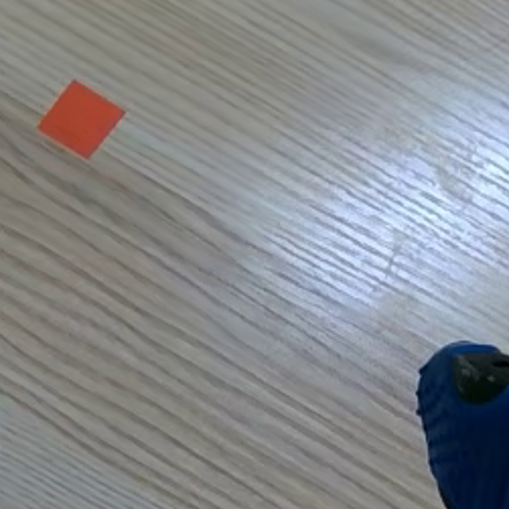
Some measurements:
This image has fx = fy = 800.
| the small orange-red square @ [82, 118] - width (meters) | 0.019 |
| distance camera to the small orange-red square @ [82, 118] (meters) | 0.252 |
